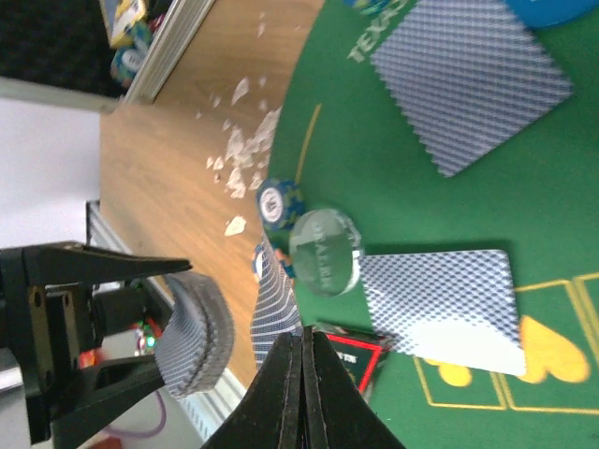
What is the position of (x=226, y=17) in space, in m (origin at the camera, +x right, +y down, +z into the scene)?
(-0.066, -0.183, 0.318)

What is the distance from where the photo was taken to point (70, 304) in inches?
8.85

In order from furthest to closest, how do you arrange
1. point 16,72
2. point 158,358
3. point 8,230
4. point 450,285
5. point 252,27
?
point 8,230 > point 16,72 > point 252,27 > point 158,358 > point 450,285

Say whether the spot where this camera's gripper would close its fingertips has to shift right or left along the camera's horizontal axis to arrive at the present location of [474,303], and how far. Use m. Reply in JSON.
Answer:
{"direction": "right", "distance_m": 0.085}

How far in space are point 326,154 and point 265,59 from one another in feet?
0.333

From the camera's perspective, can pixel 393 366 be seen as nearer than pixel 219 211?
Yes

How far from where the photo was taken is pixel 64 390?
20.2 cm

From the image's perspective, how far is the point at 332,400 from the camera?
0.060 m

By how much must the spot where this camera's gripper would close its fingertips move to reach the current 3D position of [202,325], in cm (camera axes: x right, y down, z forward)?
(-4.7, 1.5, 7.9)

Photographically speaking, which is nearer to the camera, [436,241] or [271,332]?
[271,332]

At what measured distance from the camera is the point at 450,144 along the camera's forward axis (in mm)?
179

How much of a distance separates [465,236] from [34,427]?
0.739ft

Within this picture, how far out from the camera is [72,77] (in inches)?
15.88

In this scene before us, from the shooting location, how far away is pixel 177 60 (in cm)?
38.8

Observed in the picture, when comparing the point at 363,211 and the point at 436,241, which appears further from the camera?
the point at 363,211

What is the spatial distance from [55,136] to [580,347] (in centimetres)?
75.3

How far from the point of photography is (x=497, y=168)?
16.8 centimetres

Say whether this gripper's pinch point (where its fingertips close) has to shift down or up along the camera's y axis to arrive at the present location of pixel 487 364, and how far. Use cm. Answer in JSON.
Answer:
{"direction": "down", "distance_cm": 3.6}

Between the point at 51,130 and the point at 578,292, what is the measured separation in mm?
745

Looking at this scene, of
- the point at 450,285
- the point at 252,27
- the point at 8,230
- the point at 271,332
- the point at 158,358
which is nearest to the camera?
the point at 271,332

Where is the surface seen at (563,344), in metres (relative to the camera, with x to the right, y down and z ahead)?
(0.113, 0.051, 0.156)

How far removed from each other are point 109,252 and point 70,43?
335 millimetres

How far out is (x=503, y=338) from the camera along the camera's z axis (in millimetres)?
173

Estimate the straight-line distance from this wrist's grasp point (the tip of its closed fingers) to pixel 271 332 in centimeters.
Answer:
3.8

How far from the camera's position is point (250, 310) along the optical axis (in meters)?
0.337

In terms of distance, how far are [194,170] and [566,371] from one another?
1.142 ft

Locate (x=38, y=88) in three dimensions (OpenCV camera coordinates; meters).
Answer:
(-0.268, -0.141, 0.370)
